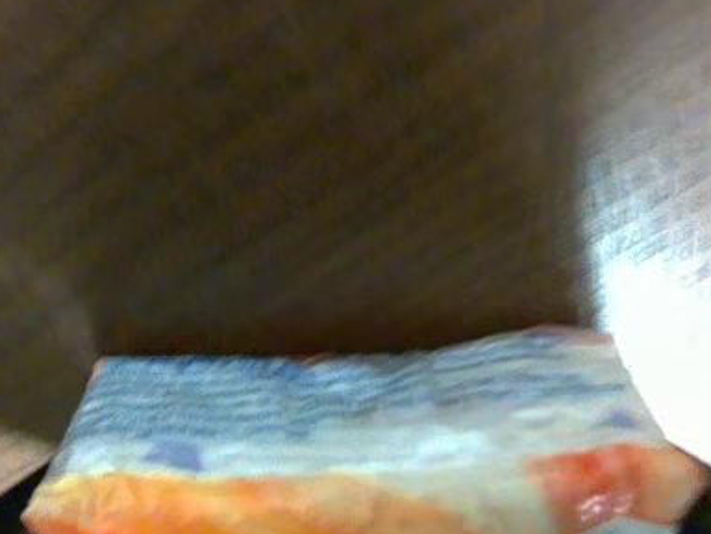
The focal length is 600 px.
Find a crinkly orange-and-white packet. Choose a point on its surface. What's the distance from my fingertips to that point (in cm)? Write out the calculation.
Where the fingertips would meet: pixel (337, 472), depth: about 9.5 cm
Crinkly orange-and-white packet: pixel (458, 466), depth: about 6.5 cm
Ahead = object depth - fingertip depth = 6.5 - 9.5 = -3.0 cm
Right of the fingertips: about 1.3 cm
Down from the fingertips: about -1.2 cm
Distance = sqrt(ahead^2 + right^2 + down^2) = sqrt((-3.0)^2 + 1.3^2 + (-1.2)^2) = 3.5 cm
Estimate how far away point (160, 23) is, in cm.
6.2
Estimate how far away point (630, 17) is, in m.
0.064
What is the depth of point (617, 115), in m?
0.069
